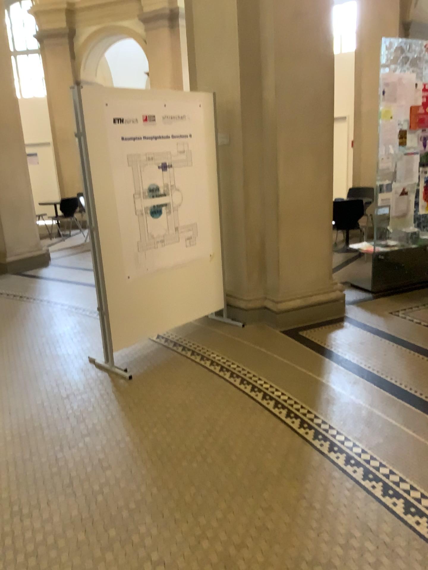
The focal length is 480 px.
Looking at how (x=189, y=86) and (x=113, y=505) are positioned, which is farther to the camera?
(x=189, y=86)

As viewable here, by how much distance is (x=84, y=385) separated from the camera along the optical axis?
327 cm

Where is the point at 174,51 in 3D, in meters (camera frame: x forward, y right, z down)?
(4.79, -0.41, -2.33)

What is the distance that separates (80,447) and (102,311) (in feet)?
3.55

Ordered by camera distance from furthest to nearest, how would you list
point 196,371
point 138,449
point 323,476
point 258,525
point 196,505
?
point 196,371 > point 138,449 > point 323,476 > point 196,505 > point 258,525

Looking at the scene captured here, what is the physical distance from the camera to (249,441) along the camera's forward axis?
2529mm

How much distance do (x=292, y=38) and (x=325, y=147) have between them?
89cm

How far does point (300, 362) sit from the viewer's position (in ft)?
11.3

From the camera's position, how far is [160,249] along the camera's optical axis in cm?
364

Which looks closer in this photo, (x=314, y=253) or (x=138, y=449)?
(x=138, y=449)

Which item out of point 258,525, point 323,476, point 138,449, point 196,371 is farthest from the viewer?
point 196,371

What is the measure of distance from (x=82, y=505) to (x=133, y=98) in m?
2.52

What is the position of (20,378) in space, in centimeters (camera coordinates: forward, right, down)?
(343, -140, 69)

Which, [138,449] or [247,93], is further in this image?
[247,93]

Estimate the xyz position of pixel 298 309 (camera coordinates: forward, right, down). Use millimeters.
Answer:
(4180, 735, 230)

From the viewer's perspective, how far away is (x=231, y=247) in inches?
165

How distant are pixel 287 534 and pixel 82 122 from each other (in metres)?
2.60

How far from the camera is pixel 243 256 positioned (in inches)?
164

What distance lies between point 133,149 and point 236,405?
1.86m

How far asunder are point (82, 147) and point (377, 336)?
103 inches

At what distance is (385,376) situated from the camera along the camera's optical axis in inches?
124

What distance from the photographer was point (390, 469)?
223 centimetres

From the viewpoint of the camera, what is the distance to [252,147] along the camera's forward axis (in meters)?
3.91
